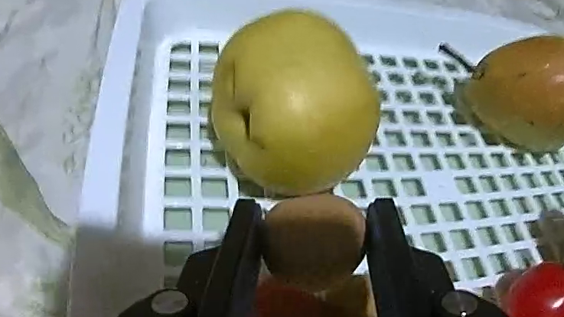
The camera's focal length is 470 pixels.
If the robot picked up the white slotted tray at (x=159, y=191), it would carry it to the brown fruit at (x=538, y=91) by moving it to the right in the frame.
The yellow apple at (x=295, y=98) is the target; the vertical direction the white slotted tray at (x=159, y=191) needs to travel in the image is up.
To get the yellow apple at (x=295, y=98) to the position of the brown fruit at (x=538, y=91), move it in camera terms 12.3 centimeters right, 0.2 centimeters up and 6.5 centimeters forward.
